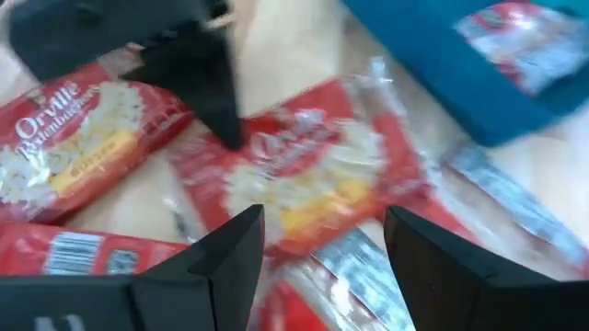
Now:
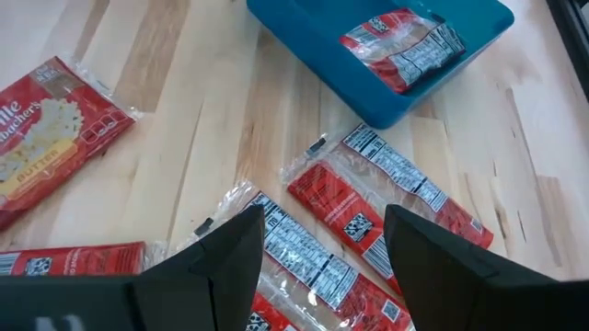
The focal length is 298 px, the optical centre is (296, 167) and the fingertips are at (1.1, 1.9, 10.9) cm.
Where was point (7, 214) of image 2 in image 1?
[58, 214]
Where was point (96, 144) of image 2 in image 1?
[157, 139]
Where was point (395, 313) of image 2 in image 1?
out of view
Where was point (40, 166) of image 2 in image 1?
[97, 161]
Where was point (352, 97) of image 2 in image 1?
[462, 108]
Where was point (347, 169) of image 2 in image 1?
[455, 199]
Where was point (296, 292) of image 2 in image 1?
out of view
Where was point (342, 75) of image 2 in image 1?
[455, 79]
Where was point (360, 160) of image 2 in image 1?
[470, 188]
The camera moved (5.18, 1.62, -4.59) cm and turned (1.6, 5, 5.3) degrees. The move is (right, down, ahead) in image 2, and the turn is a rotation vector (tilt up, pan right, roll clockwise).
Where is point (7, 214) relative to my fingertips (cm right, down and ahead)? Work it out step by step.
In image 1: (58, 214)
Lens distortion: small
Corrected for the turn = (58, 214) rotated by (-1.6, -5, -5.3) degrees = (17, 252)
Parallax in y = 252 − 214 = 38 px
Pixels from centre = 252 − 167 = 85 px
Depth = (focal length × move down − pixels from centre × move ahead) / parallax = (298 × 1.62 − 85 × (-4.59)) / 38 = (482.76 − (-390.15)) / 38 = 872.91 / 38 = 23.0 cm
Right of the camera ≈ -22.6 cm
Down from the camera ≈ 3.7 cm
Offset = (right, down, depth) − fingertips = (-22.6, 3.7, 23.0) − (1.1, 1.9, 10.9) = (-23.7, 1.8, 12.1) cm
Between the fingers? no
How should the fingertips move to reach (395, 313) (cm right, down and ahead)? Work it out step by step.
In image 1: out of view, so can't triangulate
Estimated depth ≈ 22.6 cm
Right of the camera = (x − centre x) × depth / focal length = (395 − 296) × 22.6 / 298 = 7.5 cm
Down from the camera = (y − centre y) × depth / focal length = (313 − 167) × 22.6 / 298 = 11.1 cm
Offset = (right, down, depth) − fingertips = (7.5, 11.1, 22.6) − (1.1, 1.9, 10.9) = (6.4, 9.2, 11.7) cm
Between the fingers? no
